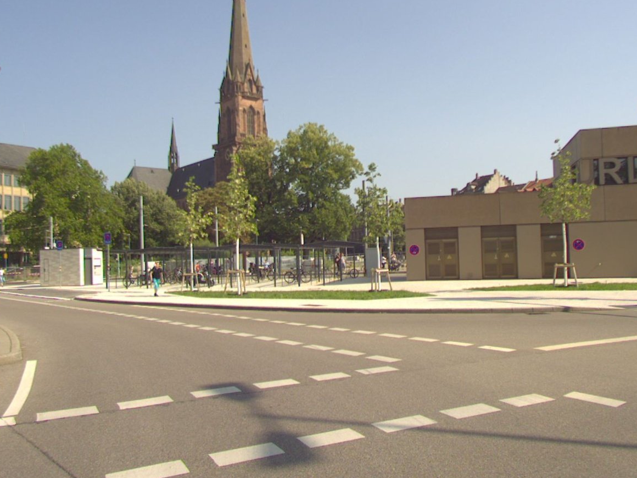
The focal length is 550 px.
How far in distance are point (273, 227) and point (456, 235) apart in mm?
49151

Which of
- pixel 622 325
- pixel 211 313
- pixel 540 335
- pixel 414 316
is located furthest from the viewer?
pixel 211 313

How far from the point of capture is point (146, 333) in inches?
424

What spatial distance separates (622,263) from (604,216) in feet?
8.01

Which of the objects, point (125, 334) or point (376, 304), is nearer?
point (125, 334)

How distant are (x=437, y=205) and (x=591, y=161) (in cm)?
791

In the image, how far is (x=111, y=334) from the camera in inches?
418

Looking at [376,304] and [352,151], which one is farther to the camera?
[352,151]

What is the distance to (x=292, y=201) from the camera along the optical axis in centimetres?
7454

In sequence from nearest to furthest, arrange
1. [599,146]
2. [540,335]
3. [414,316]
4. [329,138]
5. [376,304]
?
[540,335] → [414,316] → [376,304] → [599,146] → [329,138]

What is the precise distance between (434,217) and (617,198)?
9046 mm

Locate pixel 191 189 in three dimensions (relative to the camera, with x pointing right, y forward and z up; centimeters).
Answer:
(-672, 2895, 255)

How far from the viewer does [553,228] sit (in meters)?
29.0

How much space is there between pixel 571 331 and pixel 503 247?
68.1ft

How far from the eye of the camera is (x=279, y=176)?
7771 cm

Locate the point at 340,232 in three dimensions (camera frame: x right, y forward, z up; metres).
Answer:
(3.05, 76.98, 0.96)

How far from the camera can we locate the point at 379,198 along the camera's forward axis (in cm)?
2493

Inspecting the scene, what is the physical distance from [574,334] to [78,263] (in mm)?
39214

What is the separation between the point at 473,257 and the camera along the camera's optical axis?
1167 inches

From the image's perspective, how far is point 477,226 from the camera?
29.7 m

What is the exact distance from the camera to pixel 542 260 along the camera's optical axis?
29.0m

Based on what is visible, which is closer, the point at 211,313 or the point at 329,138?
the point at 211,313

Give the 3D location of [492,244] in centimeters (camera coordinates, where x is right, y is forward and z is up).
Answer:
(937, 2974, -26)
